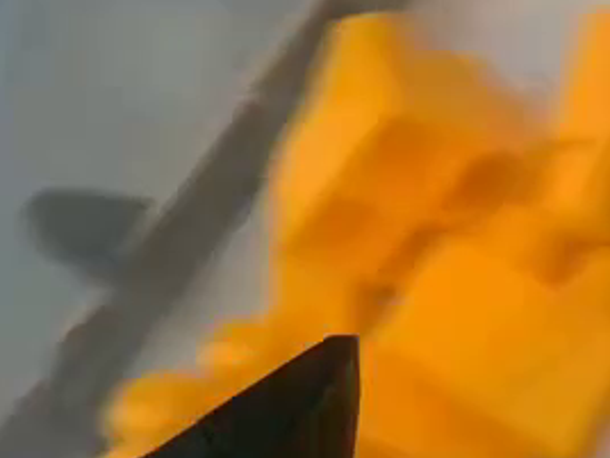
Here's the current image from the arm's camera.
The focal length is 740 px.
| far object the surface at (46, 440) vs the surface at (299, 402) | the surface at (46, 440) |
| far object the surface at (73, 108) vs the surface at (178, 274) | the surface at (73, 108) |
| far object the surface at (271, 381) vs the surface at (515, 28) | the surface at (515, 28) |
| depth to the surface at (424, 5) | 28 cm |
| Euclidean distance the surface at (46, 440) to the surface at (271, 381) | 31 cm |
| estimated 3D distance, the surface at (299, 402) to the surface at (73, 108) | 33 cm |
